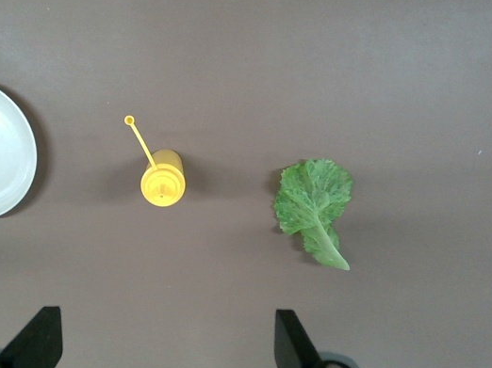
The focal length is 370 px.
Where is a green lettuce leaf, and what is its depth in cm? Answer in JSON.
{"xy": [313, 195], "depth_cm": 52.4}
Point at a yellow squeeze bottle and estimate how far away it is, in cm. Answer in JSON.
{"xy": [162, 181], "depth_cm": 38.1}
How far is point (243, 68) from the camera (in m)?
0.505
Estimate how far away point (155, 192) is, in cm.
38.2
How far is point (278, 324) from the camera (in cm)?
14.1
